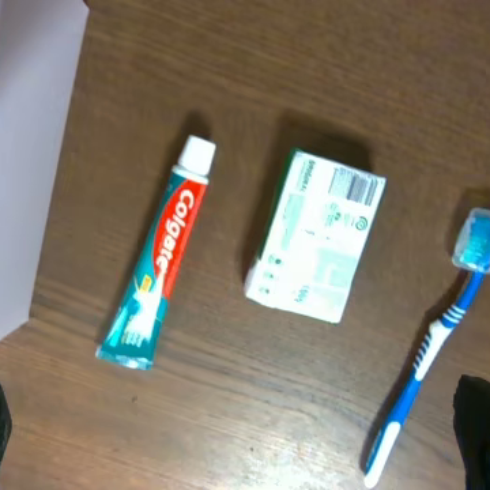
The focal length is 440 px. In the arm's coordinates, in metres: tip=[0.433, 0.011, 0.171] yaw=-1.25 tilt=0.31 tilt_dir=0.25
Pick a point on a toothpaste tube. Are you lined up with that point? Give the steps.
Toothpaste tube: pixel (125, 349)
Spot straight below the gripper: (214, 266)
Offset right in the picture: about -0.053 m
Offset up in the picture: about -0.050 m
Picture right, in the arm's axes = (cos(yaw), sin(yaw)) = (cos(-1.25), sin(-1.25)) = (0.315, -0.949)
Picture up, in the arm's axes = (-sin(yaw), cos(yaw)) = (0.949, 0.315)
Move = offset right * picture right + offset up * picture up = -0.053 * (0.315, -0.949) + (-0.050) * (0.949, 0.315) = (-0.064, 0.035) m
New position = tip + move = (0.433, 0.011) + (-0.064, 0.035) = (0.369, 0.046) m
Distance to move = sqrt((-0.064)^2 + 0.035^2) = 0.073 m
Lined up (within 0.02 m)? 0.073 >= 0.02, so no
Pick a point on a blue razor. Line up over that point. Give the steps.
Blue razor: pixel (483, 238)
Spot straight below the gripper: (214, 266)
Offset right in the picture: about 0.155 m
Offset up in the picture: about 0.020 m
Picture right, in the arm's axes = (cos(yaw), sin(yaw)) = (cos(-1.25), sin(-1.25)) = (0.315, -0.949)
Picture up, in the arm's axes = (-sin(yaw), cos(yaw)) = (0.949, 0.315)
Move = offset right * picture right + offset up * picture up = 0.155 * (0.315, -0.949) + 0.020 * (0.949, 0.315) = (0.068, -0.141) m
New position = tip + move = (0.433, 0.011) + (0.068, -0.141) = (0.501, -0.130) m
Distance to move = sqrt(0.068^2 + (-0.141)^2) = 0.157 m
Lined up already (within 0.02 m)? 0.157 >= 0.02, so no
